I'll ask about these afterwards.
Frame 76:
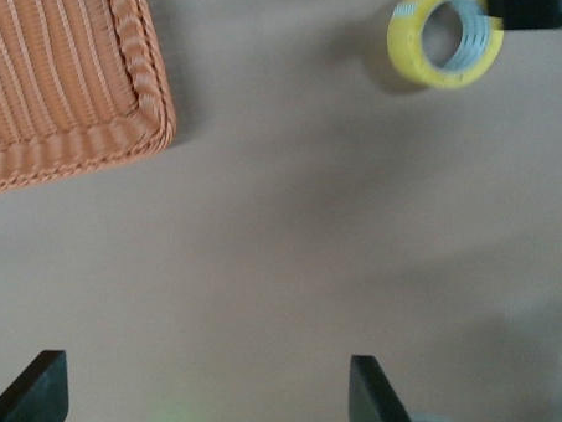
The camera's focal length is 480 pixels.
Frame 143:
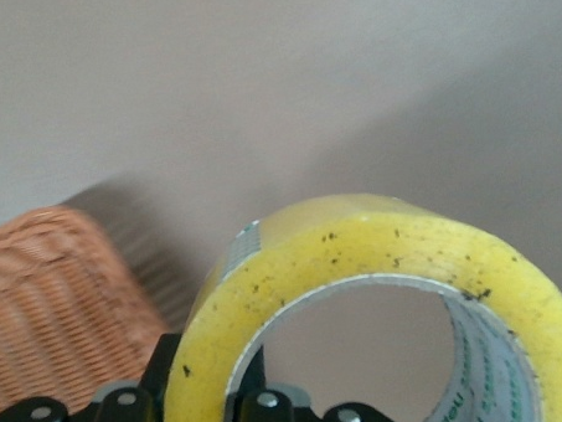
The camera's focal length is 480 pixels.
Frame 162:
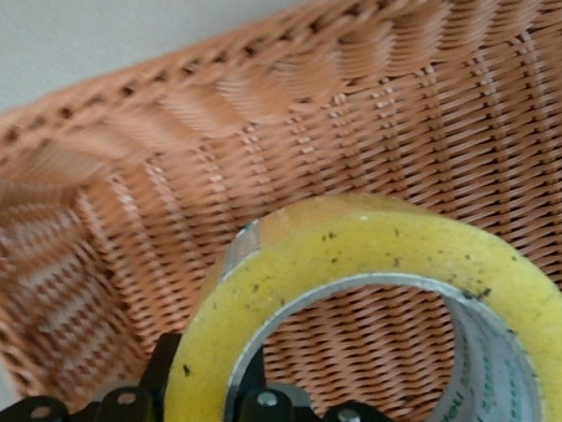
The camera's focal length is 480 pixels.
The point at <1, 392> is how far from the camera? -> The z-distance from the camera to the point at <1, 392> is 270 millimetres.
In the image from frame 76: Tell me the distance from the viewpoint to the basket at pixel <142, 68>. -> The basket at pixel <142, 68> sits 465 millimetres from the camera.
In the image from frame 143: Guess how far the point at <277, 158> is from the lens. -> The estimated depth of the point at <277, 158> from the camera is 368 millimetres.
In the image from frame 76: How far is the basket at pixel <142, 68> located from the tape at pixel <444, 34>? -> The estimated distance from the tape at pixel <444, 34> to the basket at pixel <142, 68> is 349 millimetres.
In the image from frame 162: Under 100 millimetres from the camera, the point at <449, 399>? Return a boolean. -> false
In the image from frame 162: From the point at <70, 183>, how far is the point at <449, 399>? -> The direct distance between the point at <70, 183> and the point at <449, 399> works out to 183 millimetres.
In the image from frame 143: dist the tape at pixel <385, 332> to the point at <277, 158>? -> The 3D distance between the tape at pixel <385, 332> and the point at <277, 158> comes to 164 millimetres.
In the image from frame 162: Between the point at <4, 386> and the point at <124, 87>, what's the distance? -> The segment joining the point at <4, 386> and the point at <124, 87> has a length of 206 millimetres.
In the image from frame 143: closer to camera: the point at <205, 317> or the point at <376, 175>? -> From the camera's viewpoint, the closer of the point at <205, 317> and the point at <376, 175> is the point at <205, 317>.
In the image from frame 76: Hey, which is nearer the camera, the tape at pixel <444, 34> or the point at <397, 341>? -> The tape at pixel <444, 34> and the point at <397, 341> differ in depth, and the closer of them is the tape at pixel <444, 34>.
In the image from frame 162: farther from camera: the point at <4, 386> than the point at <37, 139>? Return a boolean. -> true
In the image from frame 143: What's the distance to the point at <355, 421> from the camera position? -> The point at <355, 421> is at a depth of 110 millimetres.
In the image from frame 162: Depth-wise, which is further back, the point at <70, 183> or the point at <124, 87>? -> From the camera's viewpoint, the farther of the point at <70, 183> and the point at <124, 87> is the point at <70, 183>.
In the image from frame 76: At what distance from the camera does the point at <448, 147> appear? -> The point at <448, 147> appears at a camera distance of 616 millimetres.
